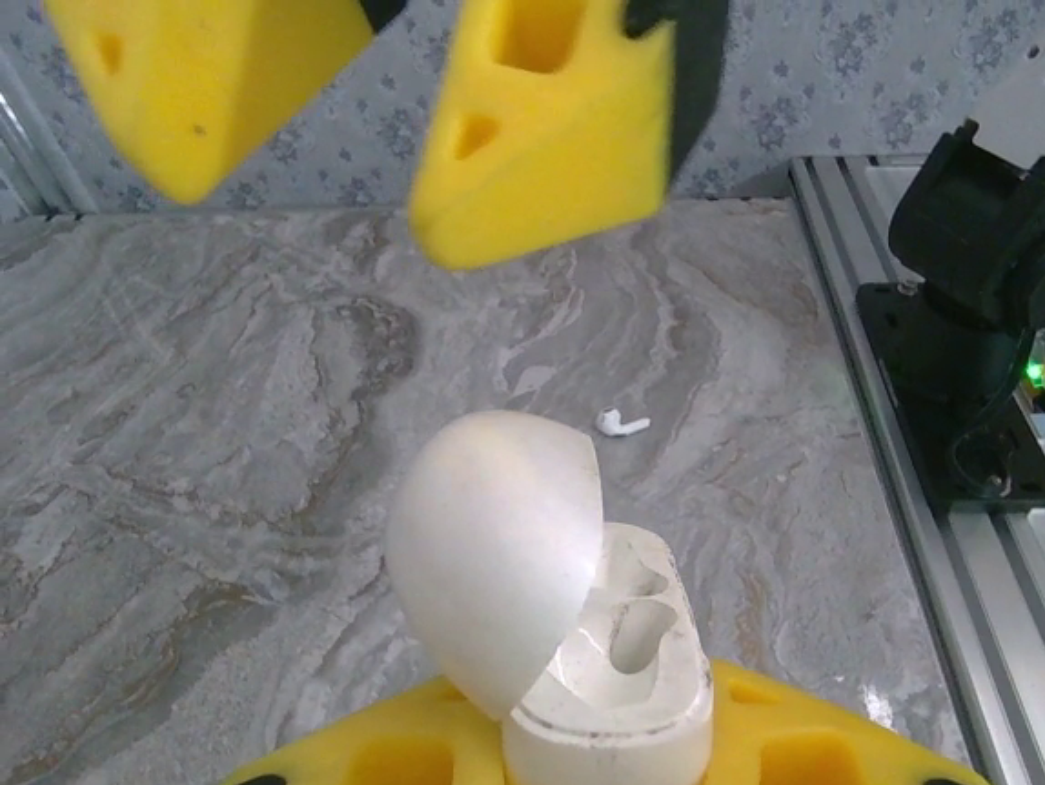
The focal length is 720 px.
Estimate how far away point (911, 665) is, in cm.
32.6
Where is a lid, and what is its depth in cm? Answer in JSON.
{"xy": [496, 527], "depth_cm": 6.1}
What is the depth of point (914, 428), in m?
0.415
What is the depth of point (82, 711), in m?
0.327
